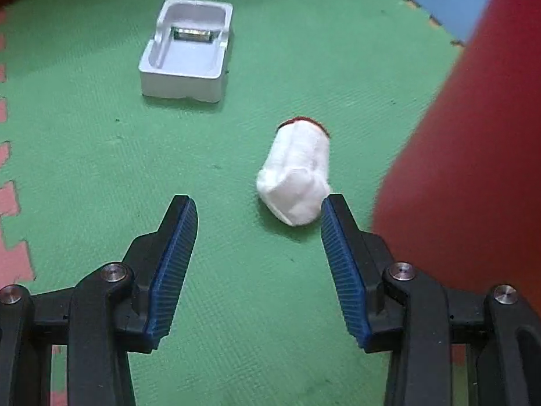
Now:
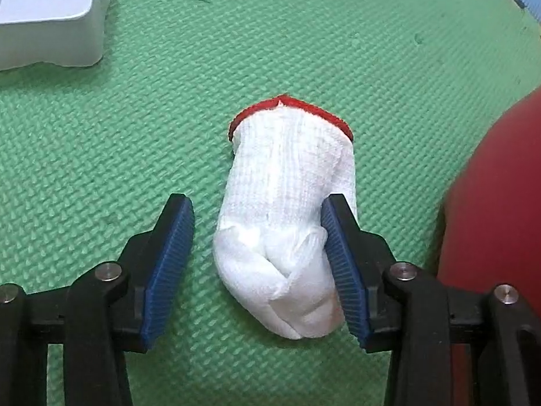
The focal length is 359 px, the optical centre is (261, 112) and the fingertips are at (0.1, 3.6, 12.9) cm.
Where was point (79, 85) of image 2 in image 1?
[207, 111]
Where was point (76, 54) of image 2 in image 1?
[207, 95]
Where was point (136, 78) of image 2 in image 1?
[236, 111]
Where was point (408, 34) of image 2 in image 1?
[386, 99]
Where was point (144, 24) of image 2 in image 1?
[240, 86]
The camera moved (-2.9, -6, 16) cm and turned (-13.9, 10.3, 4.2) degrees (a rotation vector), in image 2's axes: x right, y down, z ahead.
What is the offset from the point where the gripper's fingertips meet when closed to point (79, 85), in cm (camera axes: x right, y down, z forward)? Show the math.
In image 1: (207, 111)
Lens distortion: large, but it has little effect on this depth
With the camera's turn undone = (207, 111) rotated by (13.9, -10.3, -4.2) degrees = (132, 27)
Parallax in y = 27 - 85 = -58 px
Pixels from centre = 27 - 112 = -85 px
Depth = (focal length * move down - pixels from centre * move ahead) / parallax = (359 * (-6) - (-85) * 16) / (-58) = (-2154 - (-1360)) / (-58) = -794 / (-58) = 13.7 cm
Right of the camera: about -7.7 cm
Down from the camera: about -1.1 cm
From the fingertips = (right, down, depth) - fingertips = (-7.7, -1.1, 13.7) - (0.1, 3.6, 12.9) = (-7.8, -4.7, 0.8) cm
If I closed now, would that point be between the fingertips? no
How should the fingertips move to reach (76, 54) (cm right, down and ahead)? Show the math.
In image 1: (207, 95)
Lens distortion: too large to triangulate
Depth by eye: about 13.7 cm
Right of the camera: about -7.9 cm
Down from the camera: about -2.5 cm
From the fingertips = (right, down, depth) - fingertips = (-7.9, -2.5, 13.7) - (0.1, 3.6, 12.9) = (-8.0, -6.1, 0.8) cm
If I closed now, would that point be between the fingertips? no
